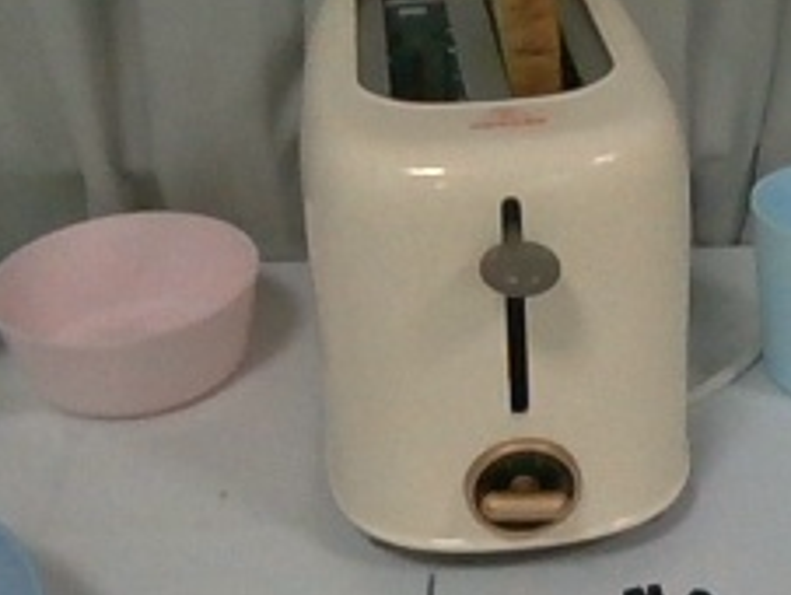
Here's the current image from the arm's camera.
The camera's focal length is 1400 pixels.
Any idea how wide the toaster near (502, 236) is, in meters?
The real-world width of the toaster near (502, 236) is close to 0.125 m.
